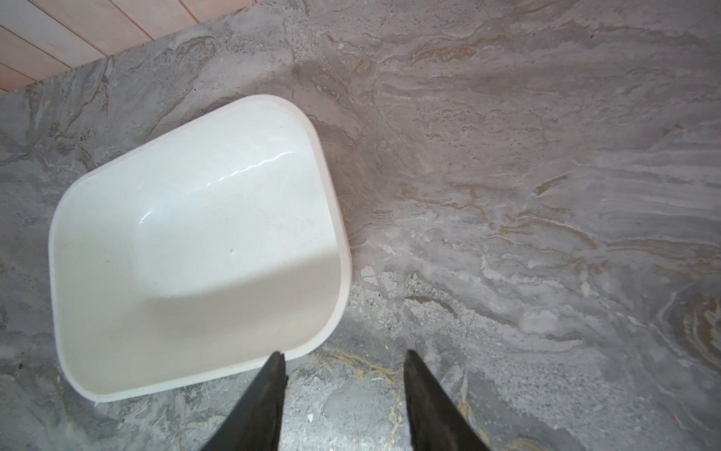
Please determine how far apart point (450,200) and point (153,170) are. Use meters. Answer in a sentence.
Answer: Taking depth into account, point (450,200) and point (153,170) are 0.265 m apart.
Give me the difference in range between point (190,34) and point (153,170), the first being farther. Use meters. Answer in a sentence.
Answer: Measured from the camera, point (190,34) sits behind point (153,170) by 0.057 m.
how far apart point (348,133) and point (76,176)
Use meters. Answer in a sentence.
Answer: From point (348,133) to point (76,176) it is 0.343 m.
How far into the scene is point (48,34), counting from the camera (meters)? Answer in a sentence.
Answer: Point (48,34) is at a depth of 0.311 m.
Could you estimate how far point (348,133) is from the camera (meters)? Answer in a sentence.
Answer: The z-distance from the camera to point (348,133) is 0.231 m.
